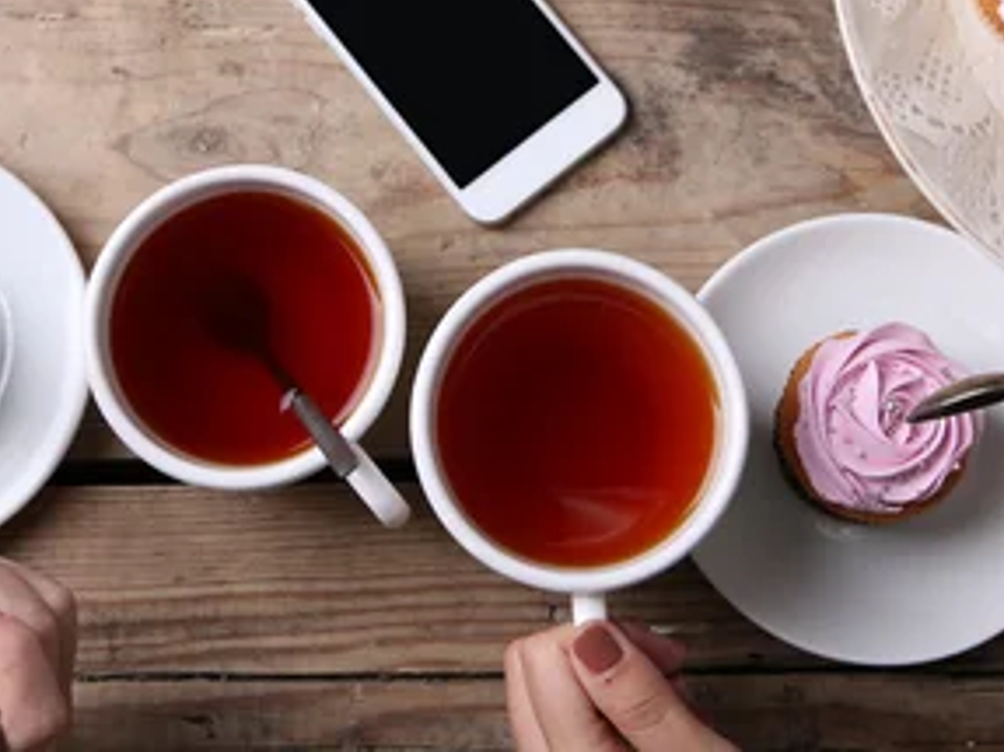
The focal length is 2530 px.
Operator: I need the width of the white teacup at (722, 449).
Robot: 9.5 centimeters.
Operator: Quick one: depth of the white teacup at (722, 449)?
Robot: 73.1 centimeters.
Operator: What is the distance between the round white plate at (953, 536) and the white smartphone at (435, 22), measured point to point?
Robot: 22.4 centimeters.
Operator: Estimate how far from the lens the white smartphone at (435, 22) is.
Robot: 80.1 centimeters.
